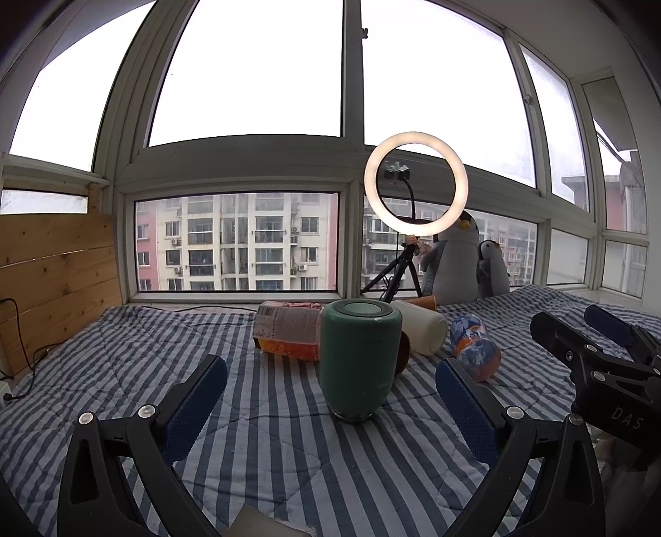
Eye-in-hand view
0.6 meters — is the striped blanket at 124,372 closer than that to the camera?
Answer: Yes.
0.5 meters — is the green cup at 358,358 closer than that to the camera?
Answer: Yes.
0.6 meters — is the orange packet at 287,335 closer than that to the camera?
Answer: Yes.
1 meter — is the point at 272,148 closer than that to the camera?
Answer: Yes.
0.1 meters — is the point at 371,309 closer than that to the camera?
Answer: No.
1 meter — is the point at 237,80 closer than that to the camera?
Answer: Yes.
